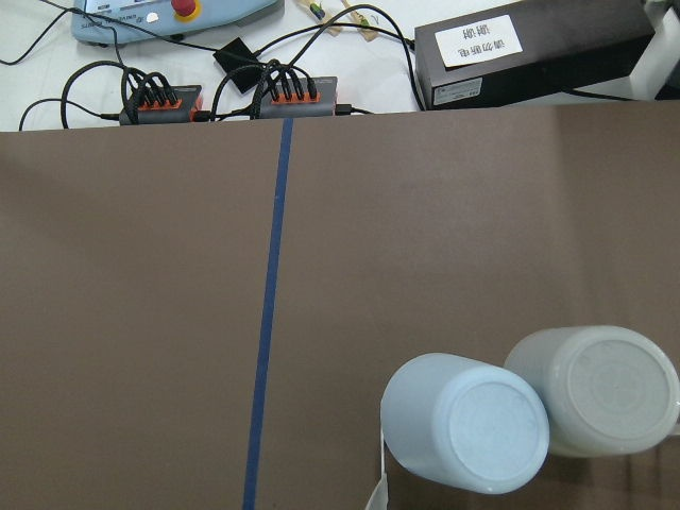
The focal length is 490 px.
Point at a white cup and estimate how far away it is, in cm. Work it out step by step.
Pixel: (465, 422)
Endpoints: (448, 483), (482, 363)
Size in pixels = √((482 − 448)² + (483 − 363)²) = 125 px
Actual size ≈ 5.8 cm
Distance from the camera = focal length × actual size / size in pixels = 490 × 5.8 / 125 = 22.7 cm
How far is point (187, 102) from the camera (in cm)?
60.1
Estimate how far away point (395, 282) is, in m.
0.415
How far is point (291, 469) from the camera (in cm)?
38.3
